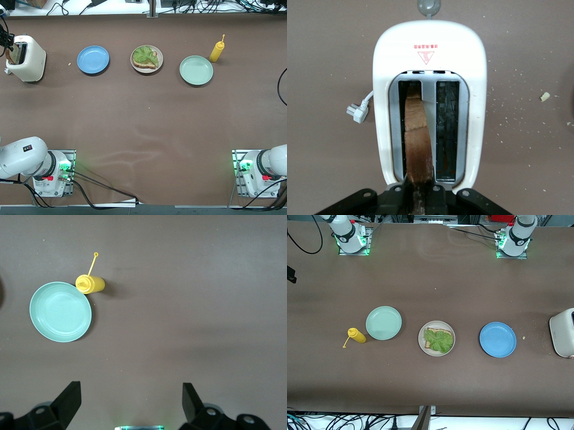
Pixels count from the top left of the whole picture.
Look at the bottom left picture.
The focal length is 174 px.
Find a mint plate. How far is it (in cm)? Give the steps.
Pixel: (61, 311)
Endpoints: (35, 291), (84, 333)
Size in the image = √((84 − 35)² + (333 − 291)²) = 65 px
Physical size ≈ 20.1 cm
Distance = focal length × physical size / size in the image = 174 × 20.1 / 65 = 53.8 cm
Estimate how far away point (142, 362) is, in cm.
62.8
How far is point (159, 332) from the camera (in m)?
0.61
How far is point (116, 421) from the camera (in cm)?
67.7
